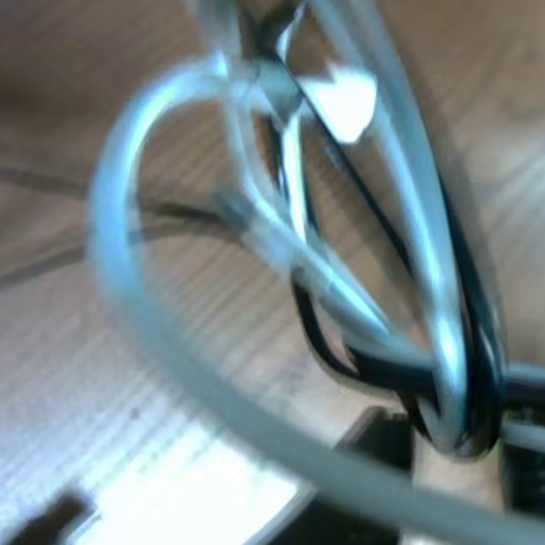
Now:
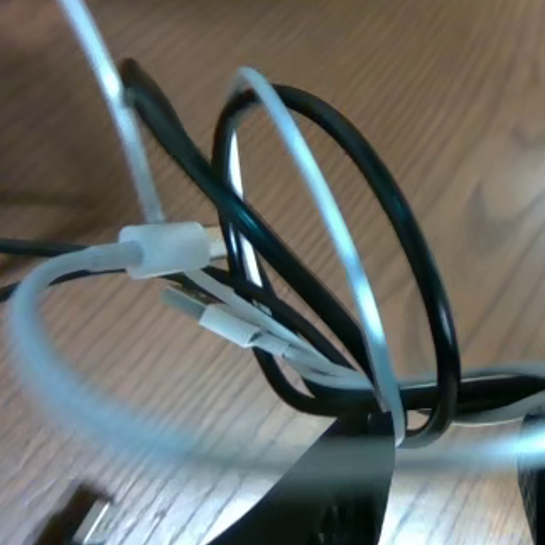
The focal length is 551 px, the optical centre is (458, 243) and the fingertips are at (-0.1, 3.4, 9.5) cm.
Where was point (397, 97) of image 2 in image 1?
[403, 46]
